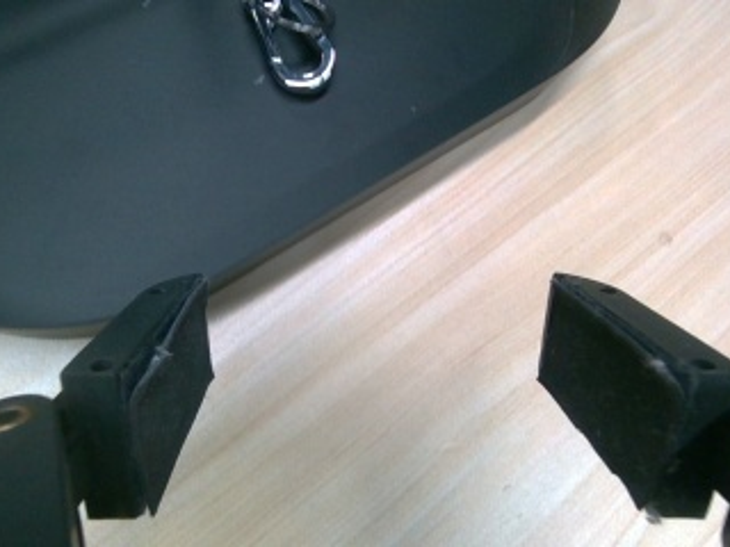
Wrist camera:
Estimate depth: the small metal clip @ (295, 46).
That's 7.2 inches.
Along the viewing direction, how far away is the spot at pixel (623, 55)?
Its depth is about 9.0 inches.
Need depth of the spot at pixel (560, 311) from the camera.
Depth: 3.8 inches.
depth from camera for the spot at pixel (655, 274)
Maybe 8.2 inches.
